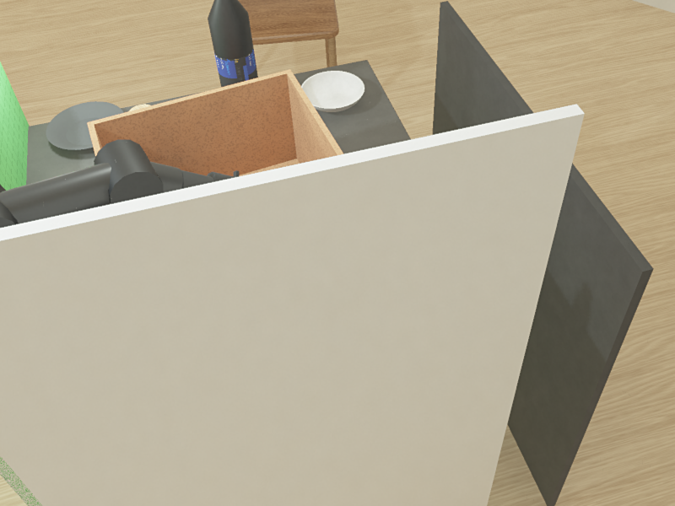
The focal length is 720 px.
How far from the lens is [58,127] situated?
1679 millimetres

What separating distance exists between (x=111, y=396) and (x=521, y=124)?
26.51 inches

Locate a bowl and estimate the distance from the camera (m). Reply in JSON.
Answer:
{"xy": [333, 90], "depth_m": 1.738}

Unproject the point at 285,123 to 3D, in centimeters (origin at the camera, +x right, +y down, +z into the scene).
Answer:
(-10.8, -26.9, 149.9)

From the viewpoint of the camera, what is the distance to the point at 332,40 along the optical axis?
262.8 centimetres

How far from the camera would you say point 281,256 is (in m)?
0.919

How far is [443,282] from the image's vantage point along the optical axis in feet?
3.440

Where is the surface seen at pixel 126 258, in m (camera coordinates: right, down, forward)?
(-0.249, 0.006, 0.850)

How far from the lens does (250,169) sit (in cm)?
154.9

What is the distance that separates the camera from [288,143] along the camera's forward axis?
154.0 centimetres

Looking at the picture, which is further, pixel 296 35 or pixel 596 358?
pixel 296 35

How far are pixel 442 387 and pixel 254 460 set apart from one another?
356mm

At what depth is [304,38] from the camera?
8.553 ft

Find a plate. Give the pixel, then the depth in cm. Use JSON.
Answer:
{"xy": [75, 126], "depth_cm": 169.4}

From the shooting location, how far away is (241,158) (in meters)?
1.520

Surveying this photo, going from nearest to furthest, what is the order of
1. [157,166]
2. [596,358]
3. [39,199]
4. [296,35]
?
[39,199] < [157,166] < [596,358] < [296,35]

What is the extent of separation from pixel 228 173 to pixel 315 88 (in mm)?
348

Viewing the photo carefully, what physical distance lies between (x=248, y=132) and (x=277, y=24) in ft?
4.297

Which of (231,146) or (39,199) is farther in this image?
(231,146)
